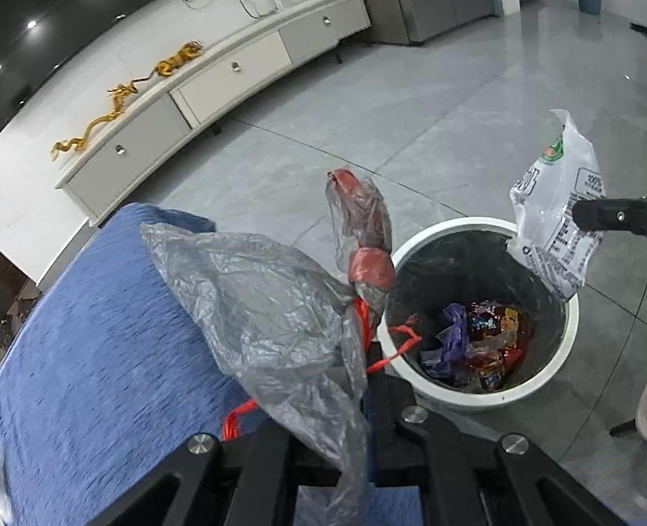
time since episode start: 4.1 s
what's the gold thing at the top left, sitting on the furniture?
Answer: a gold dragon-like ornament
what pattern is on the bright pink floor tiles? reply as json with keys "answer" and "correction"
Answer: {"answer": null, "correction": "the floor tiles are grey, not bright pink"}
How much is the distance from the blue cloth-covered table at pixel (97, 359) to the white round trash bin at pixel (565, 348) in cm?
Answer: Best guess: 43.3 cm.
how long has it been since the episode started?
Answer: 4.1 seconds
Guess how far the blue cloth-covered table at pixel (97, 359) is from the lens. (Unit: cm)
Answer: It's roughly 20.1 cm from the lens.
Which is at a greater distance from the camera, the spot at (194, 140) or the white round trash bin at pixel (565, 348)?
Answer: The spot at (194, 140) lies farther out.
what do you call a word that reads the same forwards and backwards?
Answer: a palindrome
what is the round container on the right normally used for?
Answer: it's normally used for holding rubbish until it gets thrown out.
